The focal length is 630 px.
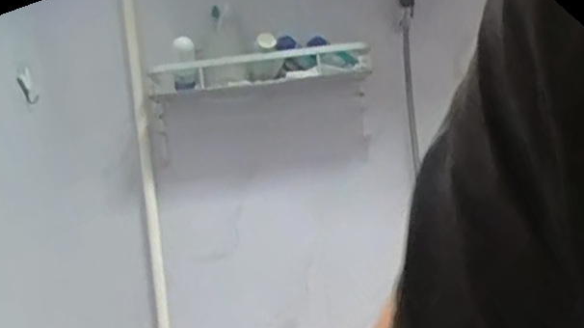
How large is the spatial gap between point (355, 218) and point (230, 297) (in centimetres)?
28.6

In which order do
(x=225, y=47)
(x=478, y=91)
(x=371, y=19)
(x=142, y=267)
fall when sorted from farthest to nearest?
(x=142, y=267), (x=371, y=19), (x=225, y=47), (x=478, y=91)

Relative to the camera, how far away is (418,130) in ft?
4.050

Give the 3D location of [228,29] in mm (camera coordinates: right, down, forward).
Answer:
(-111, -236, 1111)

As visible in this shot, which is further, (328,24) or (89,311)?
(89,311)

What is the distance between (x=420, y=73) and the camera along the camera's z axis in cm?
121.7

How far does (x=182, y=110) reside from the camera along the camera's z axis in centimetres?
111.1

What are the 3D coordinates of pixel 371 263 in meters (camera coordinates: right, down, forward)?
(0.161, 0.202, 1.278)

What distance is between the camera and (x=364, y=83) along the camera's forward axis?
3.897 feet

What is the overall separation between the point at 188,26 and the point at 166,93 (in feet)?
0.416

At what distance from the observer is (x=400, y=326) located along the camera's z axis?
0.360 metres

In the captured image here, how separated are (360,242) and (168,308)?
0.395 meters

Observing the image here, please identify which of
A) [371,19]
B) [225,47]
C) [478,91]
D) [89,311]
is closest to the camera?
[478,91]

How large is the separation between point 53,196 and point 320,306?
549 millimetres

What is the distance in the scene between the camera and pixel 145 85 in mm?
1125

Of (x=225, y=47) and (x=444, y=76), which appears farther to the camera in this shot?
(x=444, y=76)

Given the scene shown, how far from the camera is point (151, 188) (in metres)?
1.190

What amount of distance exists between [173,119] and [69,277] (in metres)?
0.401

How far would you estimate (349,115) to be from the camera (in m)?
1.185

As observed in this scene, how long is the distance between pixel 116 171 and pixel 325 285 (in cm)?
47.9

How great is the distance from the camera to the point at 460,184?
0.317m

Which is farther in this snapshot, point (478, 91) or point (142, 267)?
point (142, 267)

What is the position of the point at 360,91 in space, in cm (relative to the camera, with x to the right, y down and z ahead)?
(12.9, -13.6, 118.4)
